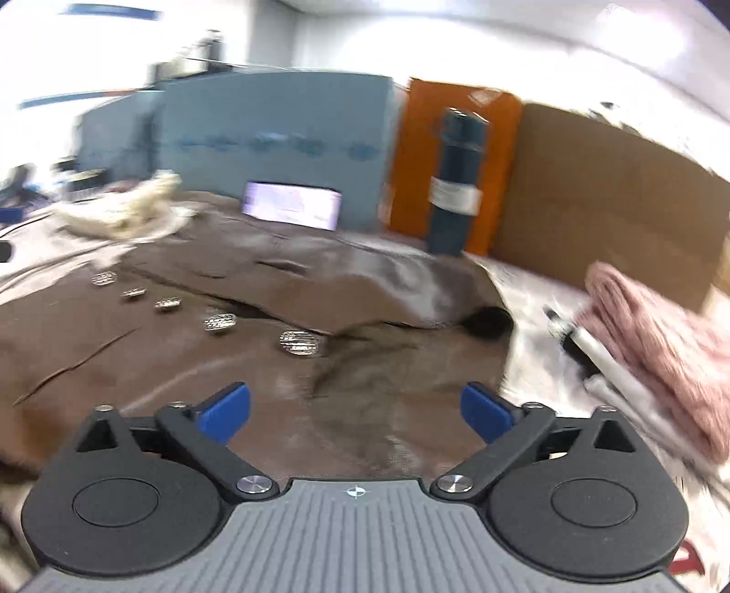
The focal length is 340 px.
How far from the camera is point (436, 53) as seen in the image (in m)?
3.006

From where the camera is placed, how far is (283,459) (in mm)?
164

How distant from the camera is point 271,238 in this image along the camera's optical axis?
1.327 feet

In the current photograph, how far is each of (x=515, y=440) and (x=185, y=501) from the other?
7.1 cm

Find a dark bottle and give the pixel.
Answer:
[456, 183]

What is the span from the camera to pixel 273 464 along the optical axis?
16.1 centimetres

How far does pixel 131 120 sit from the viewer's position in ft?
1.854

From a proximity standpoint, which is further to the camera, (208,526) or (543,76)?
(543,76)

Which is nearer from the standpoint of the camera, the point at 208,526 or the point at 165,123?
the point at 208,526

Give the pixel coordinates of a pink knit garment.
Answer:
[657,329]

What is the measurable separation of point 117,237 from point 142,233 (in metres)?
0.040

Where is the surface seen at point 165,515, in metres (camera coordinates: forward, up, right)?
(0.043, -0.035, -0.032)

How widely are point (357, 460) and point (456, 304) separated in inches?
6.80

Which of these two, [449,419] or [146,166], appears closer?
[449,419]

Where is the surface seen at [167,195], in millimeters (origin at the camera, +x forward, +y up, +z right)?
(478, 179, -307)

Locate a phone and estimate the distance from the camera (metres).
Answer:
(292, 205), 0.537 metres

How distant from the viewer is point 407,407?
8.03 inches

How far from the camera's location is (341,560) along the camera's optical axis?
0.039 meters

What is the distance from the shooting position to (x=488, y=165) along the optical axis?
461mm

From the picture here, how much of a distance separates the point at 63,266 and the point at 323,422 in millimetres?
403
